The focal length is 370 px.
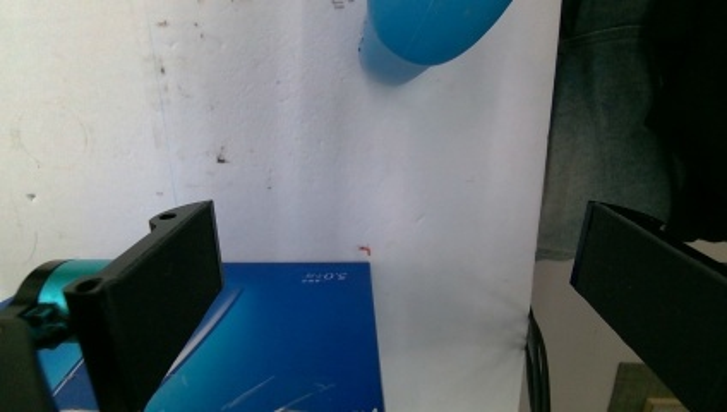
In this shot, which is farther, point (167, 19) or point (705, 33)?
point (705, 33)

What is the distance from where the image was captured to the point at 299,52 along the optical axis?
27.2cm

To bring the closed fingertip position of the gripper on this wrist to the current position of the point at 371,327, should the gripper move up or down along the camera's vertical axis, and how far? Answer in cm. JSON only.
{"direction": "down", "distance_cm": 6.4}

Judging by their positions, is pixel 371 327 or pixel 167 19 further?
pixel 167 19

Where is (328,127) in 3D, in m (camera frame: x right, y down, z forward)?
(-0.027, -0.060, 0.286)

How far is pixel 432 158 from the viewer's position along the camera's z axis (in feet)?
0.96

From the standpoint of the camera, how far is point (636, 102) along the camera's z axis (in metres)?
0.34

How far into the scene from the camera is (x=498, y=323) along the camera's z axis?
1.089 feet

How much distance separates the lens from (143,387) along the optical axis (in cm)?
6.8

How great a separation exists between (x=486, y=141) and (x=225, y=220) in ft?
0.71

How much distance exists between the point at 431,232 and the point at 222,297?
0.549 feet

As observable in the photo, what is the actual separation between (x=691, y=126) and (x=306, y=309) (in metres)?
0.34

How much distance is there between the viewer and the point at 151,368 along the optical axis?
0.07m

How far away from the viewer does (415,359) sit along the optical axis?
0.34 meters

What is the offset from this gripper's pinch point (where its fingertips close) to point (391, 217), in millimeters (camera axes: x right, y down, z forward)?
(13, 2, 191)

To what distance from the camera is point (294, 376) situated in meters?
0.18

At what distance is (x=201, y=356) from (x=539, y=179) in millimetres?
270

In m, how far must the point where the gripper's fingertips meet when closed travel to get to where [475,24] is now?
0.08

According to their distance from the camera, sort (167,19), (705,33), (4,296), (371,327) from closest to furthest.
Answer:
1. (371,327)
2. (167,19)
3. (705,33)
4. (4,296)

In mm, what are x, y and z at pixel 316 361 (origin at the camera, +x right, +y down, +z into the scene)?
(-24, 79, 189)

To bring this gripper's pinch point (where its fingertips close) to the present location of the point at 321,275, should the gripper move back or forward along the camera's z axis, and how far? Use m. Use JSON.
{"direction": "forward", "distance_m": 0.171}

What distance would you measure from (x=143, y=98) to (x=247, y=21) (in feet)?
0.32

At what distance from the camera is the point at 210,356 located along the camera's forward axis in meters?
0.19

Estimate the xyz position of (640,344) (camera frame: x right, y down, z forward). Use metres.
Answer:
(0.059, 0.029, 0.079)

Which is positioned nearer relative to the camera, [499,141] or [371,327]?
[371,327]

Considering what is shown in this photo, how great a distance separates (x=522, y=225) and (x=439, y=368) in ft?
0.49

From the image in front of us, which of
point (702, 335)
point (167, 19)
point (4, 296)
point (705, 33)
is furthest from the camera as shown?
point (4, 296)
